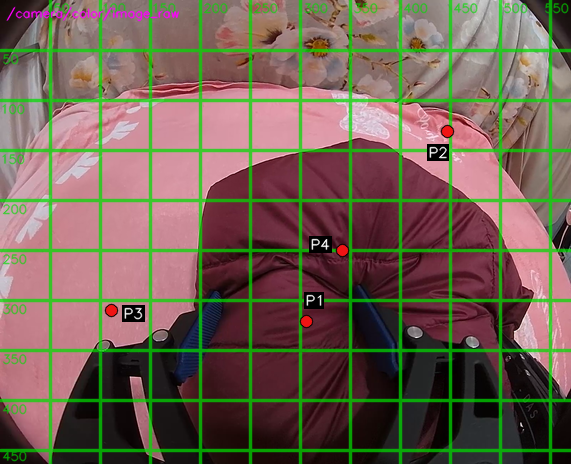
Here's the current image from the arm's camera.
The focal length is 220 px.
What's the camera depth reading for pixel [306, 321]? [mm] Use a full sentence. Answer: Seen from the camera, pixel [306, 321] lies at a depth of 96 mm.
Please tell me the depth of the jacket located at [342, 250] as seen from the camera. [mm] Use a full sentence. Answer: Judging by eye, the jacket located at [342, 250] is 111 mm from the camera.
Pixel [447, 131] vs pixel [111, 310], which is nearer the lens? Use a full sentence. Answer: Comparing pixel [447, 131] and pixel [111, 310], the smaller distance from the camera belongs to pixel [111, 310].
